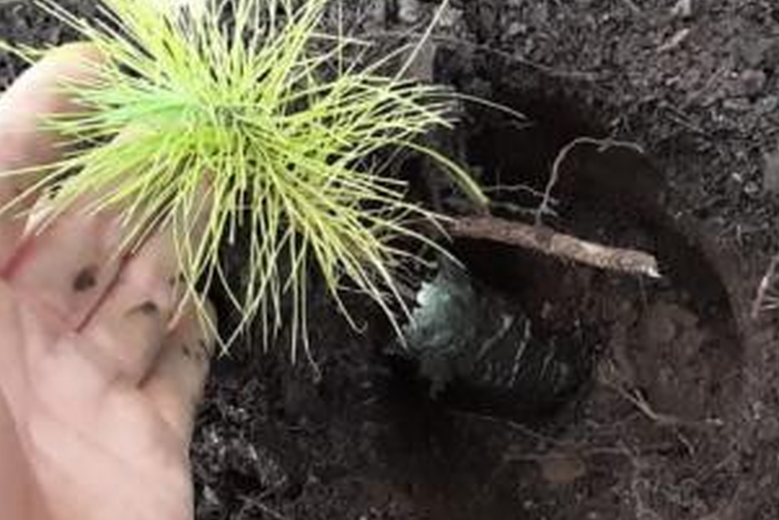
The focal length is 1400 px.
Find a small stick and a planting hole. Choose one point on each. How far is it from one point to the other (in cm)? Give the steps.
Small stick: at (555, 244), depth ≈ 24.1 cm
Planting hole: at (562, 345), depth ≈ 29.2 cm
Gap across the image ≈ 1.8 cm
Depth gap = 29.2 - 24.1 = 5.1 cm
Distance = sqrt(gap across the image^2 + depth gap^2) = sqrt(1.8^2 + 5.1^2) = 5.4 cm
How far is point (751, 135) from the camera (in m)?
0.244
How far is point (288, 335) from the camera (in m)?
0.250
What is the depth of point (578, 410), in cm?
29.1
